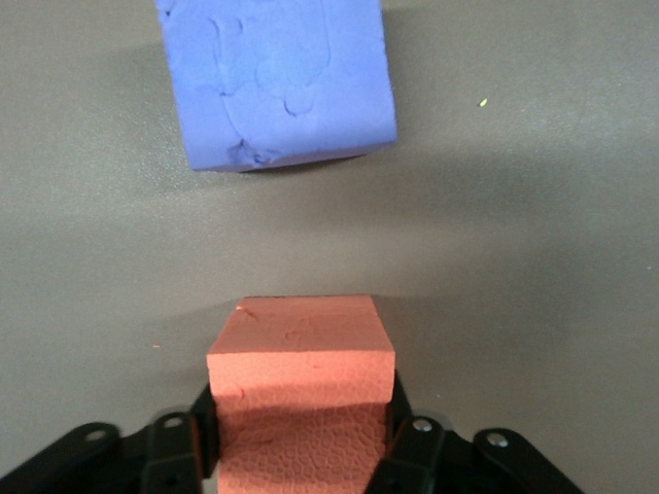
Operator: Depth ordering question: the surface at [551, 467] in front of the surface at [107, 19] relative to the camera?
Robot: Yep
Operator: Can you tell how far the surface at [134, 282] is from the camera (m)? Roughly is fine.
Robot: 0.18 metres
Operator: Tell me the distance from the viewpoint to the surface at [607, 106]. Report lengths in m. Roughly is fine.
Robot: 0.17 metres
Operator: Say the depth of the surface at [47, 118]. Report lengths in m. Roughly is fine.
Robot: 0.17 metres
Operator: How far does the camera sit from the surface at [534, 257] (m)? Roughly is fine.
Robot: 0.18 metres
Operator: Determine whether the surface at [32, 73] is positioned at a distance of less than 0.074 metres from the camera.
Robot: Nope
